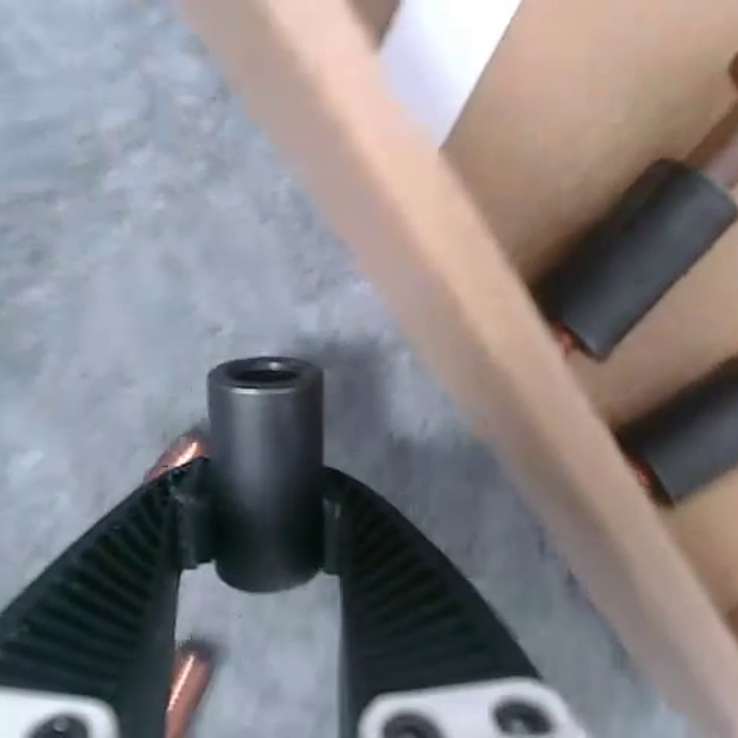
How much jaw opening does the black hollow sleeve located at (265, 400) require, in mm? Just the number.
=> 18
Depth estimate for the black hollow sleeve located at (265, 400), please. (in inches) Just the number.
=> 4.0
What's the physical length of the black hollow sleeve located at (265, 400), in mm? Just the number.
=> 39
